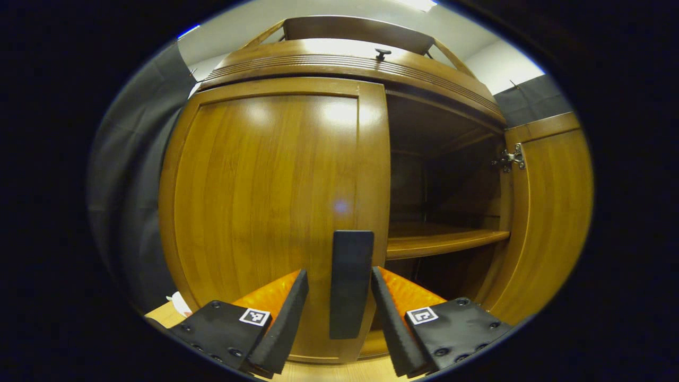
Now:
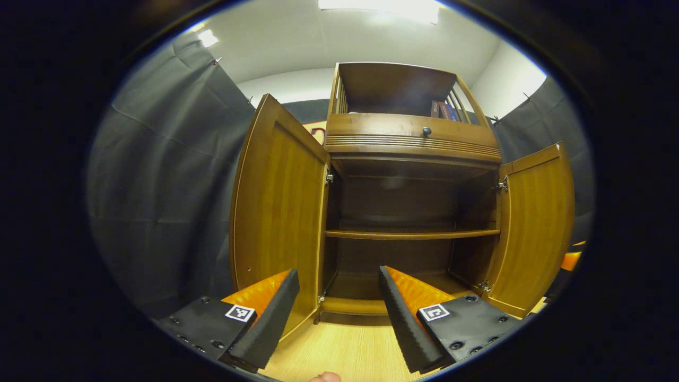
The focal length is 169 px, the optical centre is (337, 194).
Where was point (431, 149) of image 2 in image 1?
[389, 74]
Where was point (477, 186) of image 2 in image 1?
[462, 162]
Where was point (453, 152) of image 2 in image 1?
[433, 87]
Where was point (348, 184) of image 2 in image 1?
hidden
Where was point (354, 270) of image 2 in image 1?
hidden
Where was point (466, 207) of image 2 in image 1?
[442, 194]
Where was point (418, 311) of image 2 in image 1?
on the gripper
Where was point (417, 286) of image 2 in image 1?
on the gripper
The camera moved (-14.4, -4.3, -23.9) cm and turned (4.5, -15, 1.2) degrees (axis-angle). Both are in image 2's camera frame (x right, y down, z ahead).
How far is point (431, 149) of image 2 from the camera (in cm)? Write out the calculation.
Same point in image 1: (389, 74)
Lens distortion: too large to triangulate
Estimated depth ≈ 40.9 cm
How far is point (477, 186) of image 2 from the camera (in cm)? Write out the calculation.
Same point in image 1: (462, 162)
Lens distortion: too large to triangulate
Estimated depth ≈ 50.7 cm
